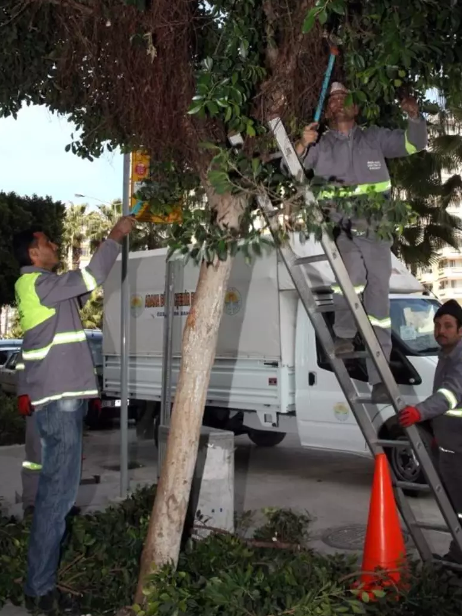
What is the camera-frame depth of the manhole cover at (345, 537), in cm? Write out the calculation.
Edges: (320, 535), (364, 540)
Actual span parallel to the image plane ≈ 35.0 cm
Span in pixels = √((364 - 320)² + (540 - 535)²) = 44 px
Focal length ≈ 860 px
Distance from the camera = focal length × actual span / span in pixels = 860 × 35.0 / 44 = 684.1 cm
